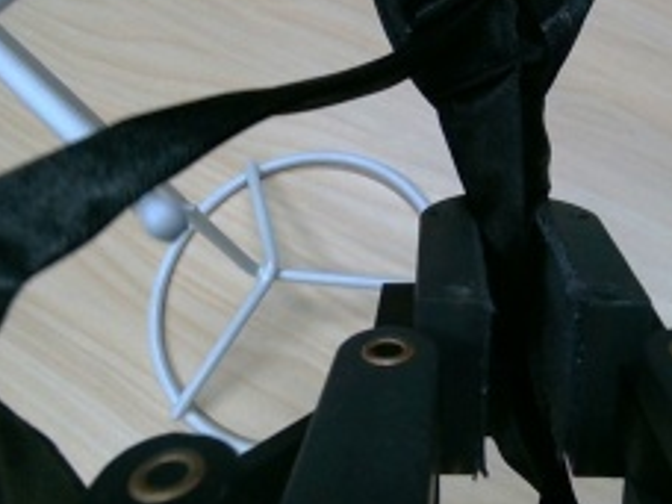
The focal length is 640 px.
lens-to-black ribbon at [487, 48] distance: 3.3 in.
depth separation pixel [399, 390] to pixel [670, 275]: 7.0 in.
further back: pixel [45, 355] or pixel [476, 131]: Pixel [45, 355].
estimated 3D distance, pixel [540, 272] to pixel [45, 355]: 11.1 in.
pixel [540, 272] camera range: 3.4 in.
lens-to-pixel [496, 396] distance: 3.6 in.
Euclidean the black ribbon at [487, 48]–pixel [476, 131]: 0.5 in.
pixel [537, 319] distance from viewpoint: 3.4 in.
